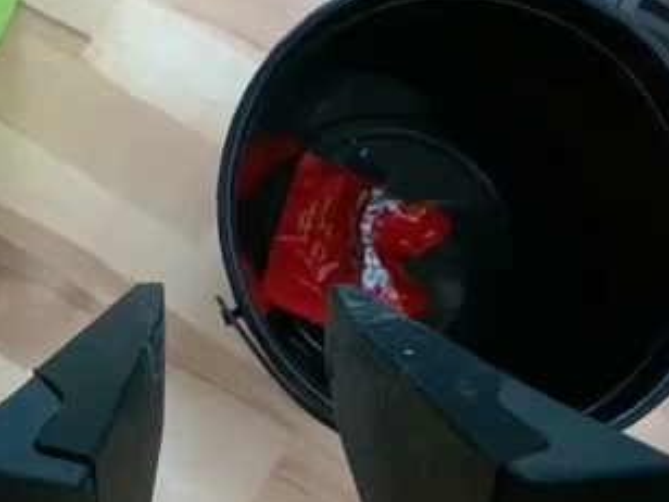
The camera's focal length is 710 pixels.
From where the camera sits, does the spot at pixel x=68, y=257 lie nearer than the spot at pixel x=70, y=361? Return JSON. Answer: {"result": false}
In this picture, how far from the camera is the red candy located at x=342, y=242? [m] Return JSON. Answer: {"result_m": 0.299}
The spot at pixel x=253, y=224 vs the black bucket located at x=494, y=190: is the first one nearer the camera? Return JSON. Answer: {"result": true}
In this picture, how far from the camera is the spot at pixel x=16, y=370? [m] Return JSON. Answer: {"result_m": 0.295}
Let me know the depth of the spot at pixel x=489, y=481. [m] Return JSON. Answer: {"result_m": 0.064}
